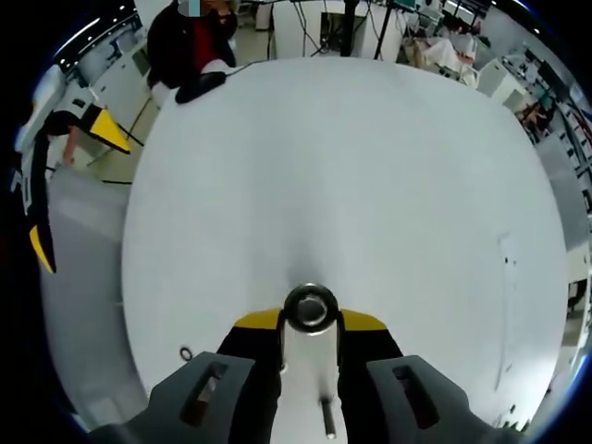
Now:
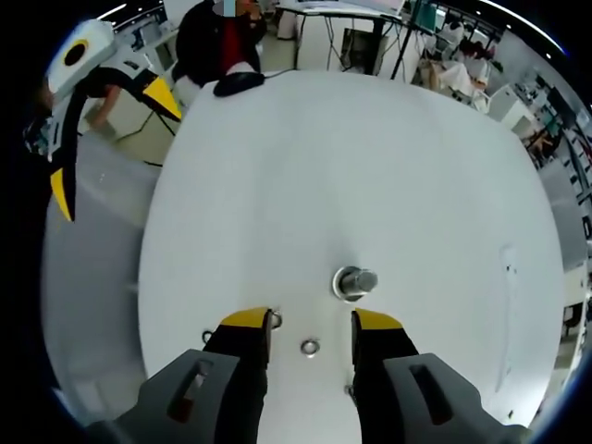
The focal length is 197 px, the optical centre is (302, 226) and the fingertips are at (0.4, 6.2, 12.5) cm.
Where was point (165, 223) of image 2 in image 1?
[138, 241]
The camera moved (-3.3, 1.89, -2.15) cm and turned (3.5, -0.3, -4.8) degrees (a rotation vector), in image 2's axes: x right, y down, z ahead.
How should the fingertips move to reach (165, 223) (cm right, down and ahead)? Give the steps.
Match in image 1: (138, 241)
Lens distortion: too large to triangulate
Estimated depth ≈ 21.6 cm
Right of the camera ≈ -18.3 cm
Down from the camera ≈ -0.4 cm
From the fingertips = (right, down, depth) - fingertips = (-18.3, -0.4, 21.6) - (0.4, 6.2, 12.5) = (-18.7, -6.6, 9.1) cm
Would closing now pinch that exact spot? no
